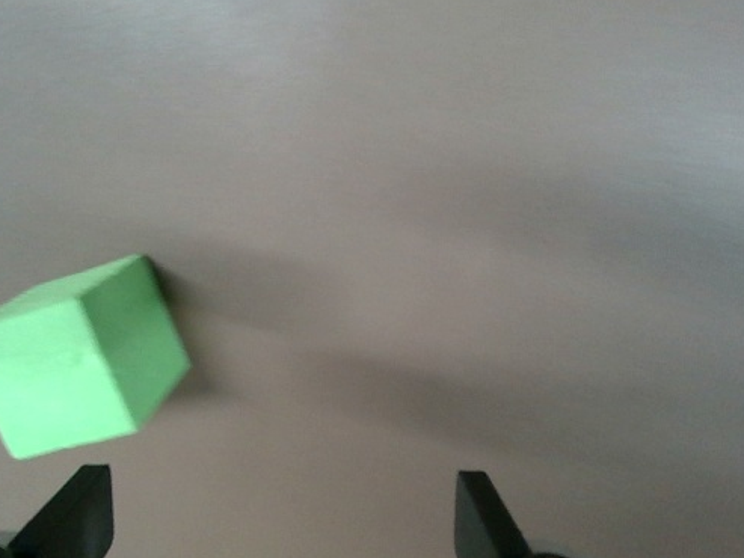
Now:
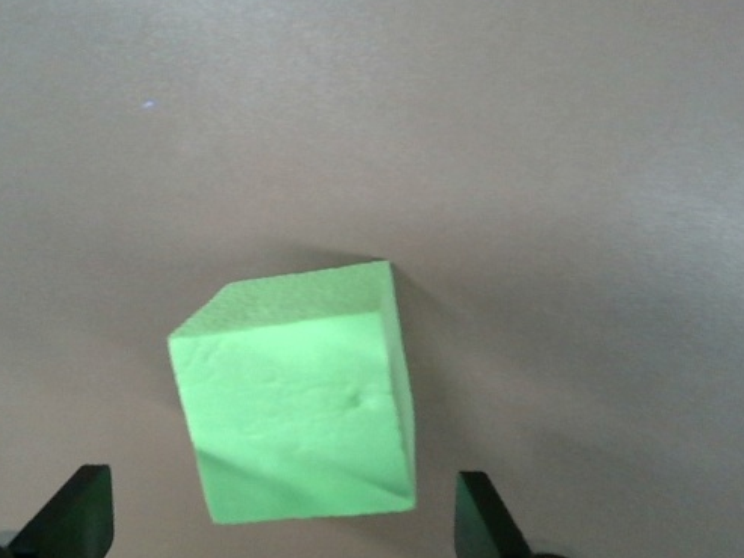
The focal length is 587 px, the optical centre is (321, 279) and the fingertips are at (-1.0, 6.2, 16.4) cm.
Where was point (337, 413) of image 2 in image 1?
[67, 370]
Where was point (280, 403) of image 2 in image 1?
[31, 368]
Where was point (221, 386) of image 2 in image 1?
out of view
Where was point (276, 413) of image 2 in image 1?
[31, 376]
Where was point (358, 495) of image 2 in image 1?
[95, 424]
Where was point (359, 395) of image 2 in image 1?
[78, 356]
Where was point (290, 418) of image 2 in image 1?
[40, 378]
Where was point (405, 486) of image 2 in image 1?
[123, 415]
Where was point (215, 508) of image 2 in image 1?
[13, 446]
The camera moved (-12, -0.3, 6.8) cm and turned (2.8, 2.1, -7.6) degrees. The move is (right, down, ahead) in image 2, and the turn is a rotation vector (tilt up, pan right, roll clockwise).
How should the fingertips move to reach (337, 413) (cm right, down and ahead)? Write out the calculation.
Same point in image 1: (67, 370)
Lens distortion: small
Without the rotation = (67, 370) rotated by (-2.8, -2.1, 7.6) degrees = (27, 365)
Parallax in x = 27 − 337 = -310 px
Pixels from centre = 27 − 321 = -294 px
Depth = (focal length × move right − pixels from centre × move ahead) ÷ parallax = (587 × (-12) − (-294) × 6.8) ÷ (-310) = (-7044 − (-1999.2)) ÷ (-310) = -5044.8 ÷ (-310) = 16.3 cm
Right of the camera = (x − centre x) × depth ÷ focal length = (337 − 321) × 16.3 ÷ 587 = 0.4 cm
Down from the camera = (y − centre y) × depth ÷ focal length = (413 − 279) × 16.3 ÷ 587 = 3.7 cm
From the fingertips = (right, down, depth) − fingertips = (0.4, 3.7, 16.3) − (-1.0, 6.2, 16.4) = (1.4, -2.5, -0.1) cm
Would the fingertips close on that exact spot? no
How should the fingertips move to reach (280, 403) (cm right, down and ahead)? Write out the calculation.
Same point in image 1: (31, 368)
Lens distortion: small
Without the rotation = (31, 368) rotated by (-2.8, -2.1, 7.6) degrees = (-10, 358)
Parallax in x = -10 − 280 = -290 px
Pixels from centre = -10 − 321 = -331 px
Depth = (focal length × move right − pixels from centre × move ahead) ÷ parallax = (587 × (-12) − (-331) × 6.8) ÷ (-290) = (-7044 − (-2250.8)) ÷ (-290) = -4793.2 ÷ (-290) = 16.5 cm
Right of the camera = (x − centre x) × depth ÷ focal length = (280 − 321) × 16.5 ÷ 587 = -1.2 cm
Down from the camera = (y − centre y) × depth ÷ focal length = (403 − 279) × 16.5 ÷ 587 = 3.5 cm
From the fingertips = (right, down, depth) − fingertips = (-1.2, 3.5, 16.5) − (-1.0, 6.2, 16.4) = (-0.2, -2.7, 0.1) cm
Would the fingertips close on that exact spot? no
